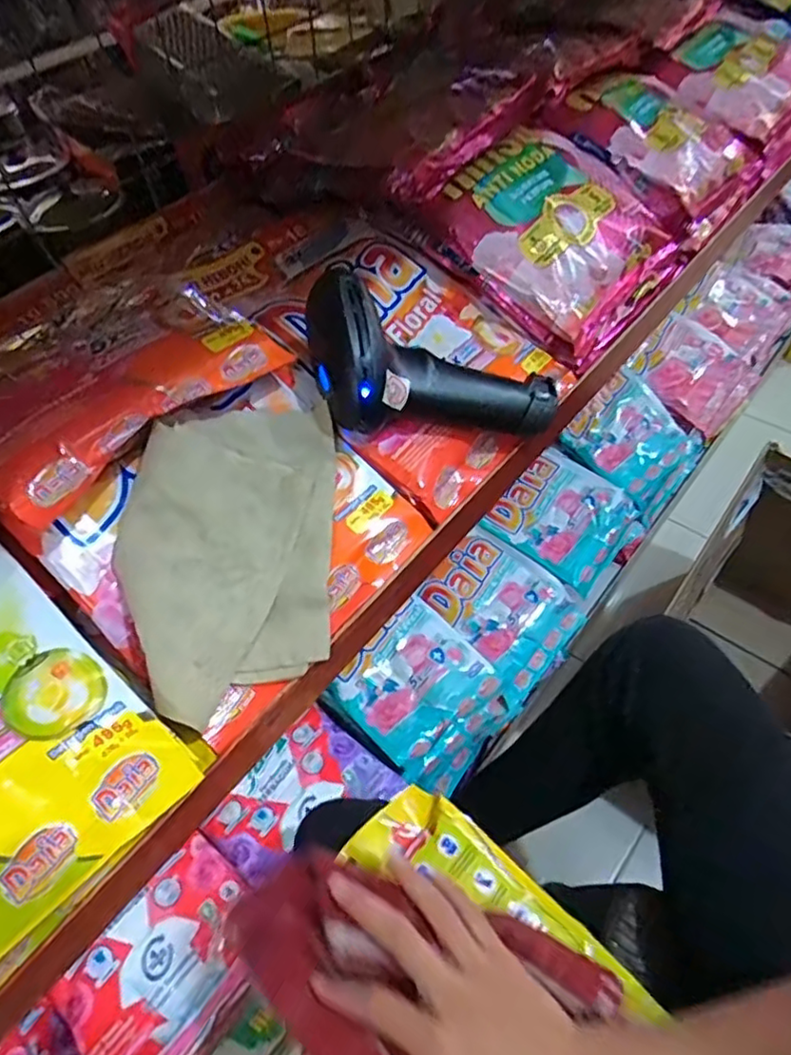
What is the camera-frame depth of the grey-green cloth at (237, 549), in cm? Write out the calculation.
Edge pixels: (200, 418), (200, 734)
True size across the line of sight ~ 17.4 cm
Apparent size = 734 - 418 = 316 px
Focal length ~ 630 px
Distance = focal length * true size / apparent size = 630 * 17.4 / 316 = 34.7 cm
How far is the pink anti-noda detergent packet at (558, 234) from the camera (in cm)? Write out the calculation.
Edge pixels: (465, 165), (635, 320)
True size across the line of sight ~ 18.1 cm
Apparent size = sqrt((635 - 465)**2 + (320 - 165)**2) = 230 px
Distance = focal length * true size / apparent size = 630 * 18.1 / 230 = 49.6 cm
